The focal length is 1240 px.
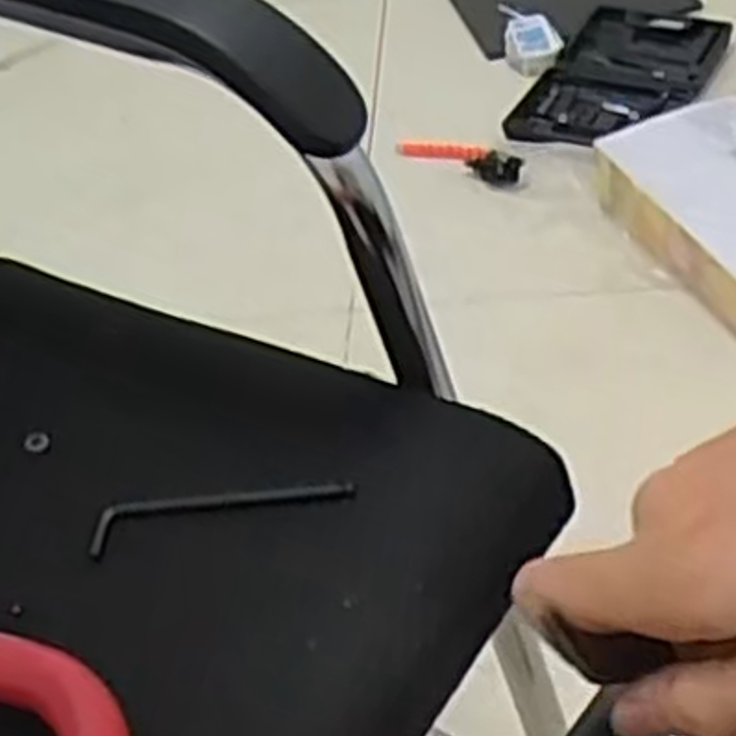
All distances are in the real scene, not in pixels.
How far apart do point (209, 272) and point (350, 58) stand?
4.034ft

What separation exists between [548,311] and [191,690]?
910 millimetres

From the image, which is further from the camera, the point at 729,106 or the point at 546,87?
the point at 546,87

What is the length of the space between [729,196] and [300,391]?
806mm

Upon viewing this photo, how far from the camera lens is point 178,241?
1540 mm

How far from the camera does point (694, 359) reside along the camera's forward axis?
1.362 metres

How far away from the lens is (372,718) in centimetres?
51.2

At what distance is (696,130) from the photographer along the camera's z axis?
4.479 feet

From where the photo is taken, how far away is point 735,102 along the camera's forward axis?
4.553ft

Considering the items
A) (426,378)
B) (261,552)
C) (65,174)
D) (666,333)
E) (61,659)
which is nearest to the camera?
(61,659)

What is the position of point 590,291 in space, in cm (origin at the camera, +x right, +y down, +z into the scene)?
(24.7, -8.5, 136.0)

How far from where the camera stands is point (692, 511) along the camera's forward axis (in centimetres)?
30.7

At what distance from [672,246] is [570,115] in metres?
0.334

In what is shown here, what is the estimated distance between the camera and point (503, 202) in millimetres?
1516

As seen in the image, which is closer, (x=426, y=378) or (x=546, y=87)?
(x=426, y=378)

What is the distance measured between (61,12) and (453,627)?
0.333 meters

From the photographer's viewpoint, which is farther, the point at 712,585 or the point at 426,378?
the point at 426,378

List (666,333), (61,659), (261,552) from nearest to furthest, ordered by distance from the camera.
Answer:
(61,659) < (261,552) < (666,333)

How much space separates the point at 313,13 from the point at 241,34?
6.947 ft

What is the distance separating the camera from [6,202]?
1679mm

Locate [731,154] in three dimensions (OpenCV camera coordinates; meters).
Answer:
(0.405, -0.237, 1.345)

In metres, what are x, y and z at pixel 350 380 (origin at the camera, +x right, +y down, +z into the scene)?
(-0.009, 0.006, 0.642)

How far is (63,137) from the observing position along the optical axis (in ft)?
5.343
